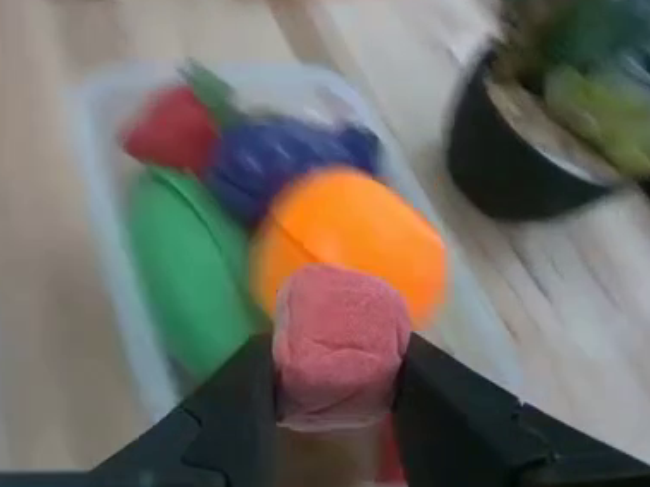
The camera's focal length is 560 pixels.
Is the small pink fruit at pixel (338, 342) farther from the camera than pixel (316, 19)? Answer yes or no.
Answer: No
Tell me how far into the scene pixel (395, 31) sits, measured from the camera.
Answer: About 386 mm
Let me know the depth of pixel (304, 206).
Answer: About 147 mm
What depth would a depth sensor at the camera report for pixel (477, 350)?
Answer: About 264 mm
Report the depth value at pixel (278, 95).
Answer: About 303 mm
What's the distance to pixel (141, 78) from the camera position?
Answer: About 269 mm
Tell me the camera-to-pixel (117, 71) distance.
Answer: About 264 mm
